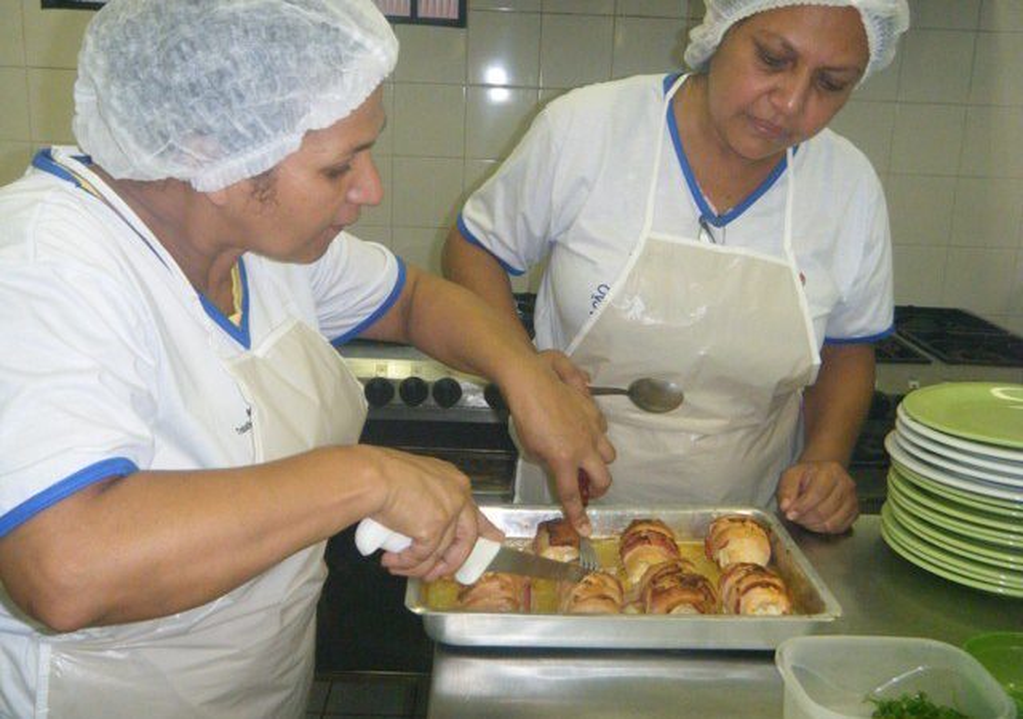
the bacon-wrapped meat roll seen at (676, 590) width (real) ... 0.05 meters
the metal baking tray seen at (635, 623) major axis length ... 0.41 meters
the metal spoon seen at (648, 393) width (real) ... 0.04 meters
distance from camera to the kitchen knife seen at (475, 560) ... 1.52 meters
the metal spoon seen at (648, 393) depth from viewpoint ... 1.98 meters
